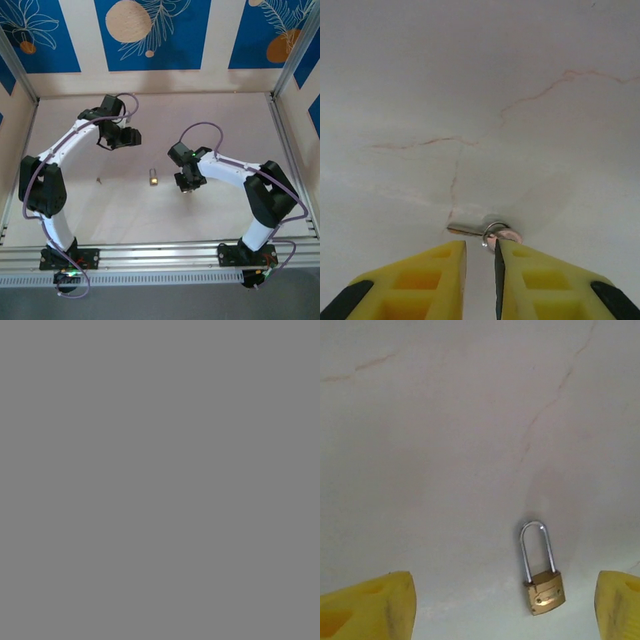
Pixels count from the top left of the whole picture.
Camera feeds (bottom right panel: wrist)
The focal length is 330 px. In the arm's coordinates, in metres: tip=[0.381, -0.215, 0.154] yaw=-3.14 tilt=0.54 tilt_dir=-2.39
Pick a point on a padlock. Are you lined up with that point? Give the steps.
Padlock: pixel (543, 588)
Going straight down, the gripper lands at: (424, 504)
Gap right in the image ≈ 0.084 m
Gap up in the image ≈ -0.070 m
Image right, in the arm's axes = (cos(yaw), sin(yaw)) = (cos(-3.14), sin(-3.14)) = (-1.000, -0.002)
Image up, in the arm's axes = (-sin(yaw), cos(yaw)) = (0.002, -1.000)
Move = gap right × image right + gap up × image up = 0.084 × (-1.000, -0.002) + (-0.070) × (0.002, -1.000) = (-0.084, 0.070) m
New position = tip + move = (0.381, -0.215) + (-0.084, 0.070) = (0.297, -0.145) m
Distance to move = √((-0.084)² + 0.070²) = 0.109 m
Lined up (within 0.02 m)? 0.109 ≥ 0.02, so no
